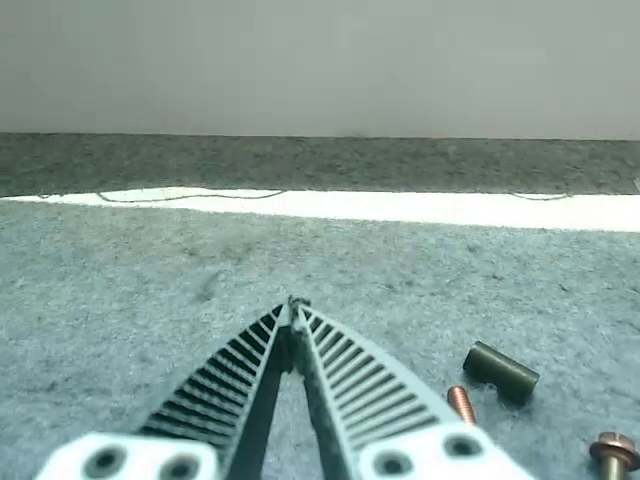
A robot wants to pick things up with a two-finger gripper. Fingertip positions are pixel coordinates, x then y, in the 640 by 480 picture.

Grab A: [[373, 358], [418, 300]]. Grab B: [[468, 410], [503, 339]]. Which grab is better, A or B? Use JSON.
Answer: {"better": "B", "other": "misses"}

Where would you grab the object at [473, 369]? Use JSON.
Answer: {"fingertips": [[480, 401], [512, 355]]}

